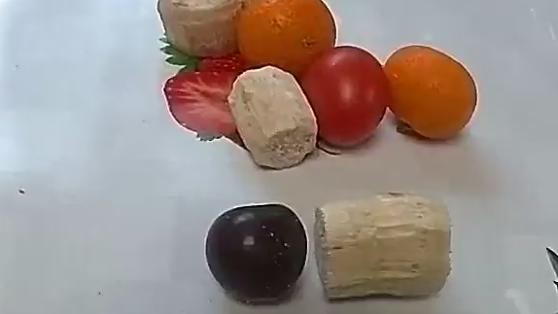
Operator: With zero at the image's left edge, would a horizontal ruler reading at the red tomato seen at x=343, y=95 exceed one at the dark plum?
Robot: Yes
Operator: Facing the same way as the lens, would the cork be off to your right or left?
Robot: Right
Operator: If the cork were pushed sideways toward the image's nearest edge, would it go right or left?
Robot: Right
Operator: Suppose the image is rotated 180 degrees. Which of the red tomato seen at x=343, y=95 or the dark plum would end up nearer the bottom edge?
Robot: The red tomato
